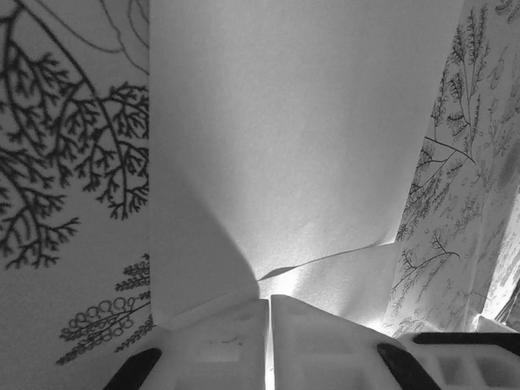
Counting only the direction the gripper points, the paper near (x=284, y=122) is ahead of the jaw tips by 5 mm.
